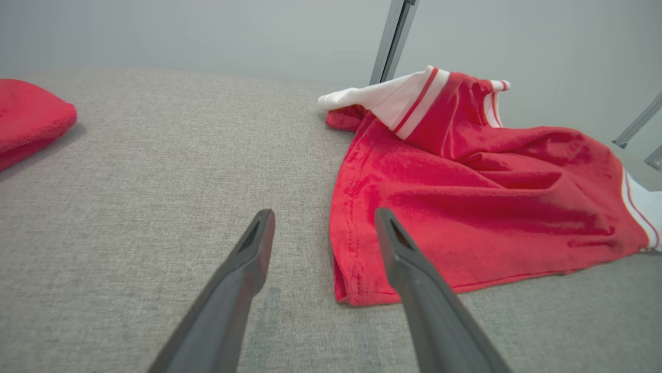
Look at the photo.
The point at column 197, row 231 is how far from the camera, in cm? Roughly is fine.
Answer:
Somewhere near 15 centimeters.
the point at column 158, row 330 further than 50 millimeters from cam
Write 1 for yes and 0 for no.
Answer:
1
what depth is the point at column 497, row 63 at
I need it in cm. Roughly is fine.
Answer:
The point at column 497, row 63 sits about 67 centimeters away.
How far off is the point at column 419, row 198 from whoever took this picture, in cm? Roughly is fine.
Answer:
Around 18 centimeters.
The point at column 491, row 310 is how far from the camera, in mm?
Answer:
151 millimeters from the camera.
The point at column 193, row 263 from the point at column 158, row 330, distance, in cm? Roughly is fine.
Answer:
I'd say 3 centimeters.
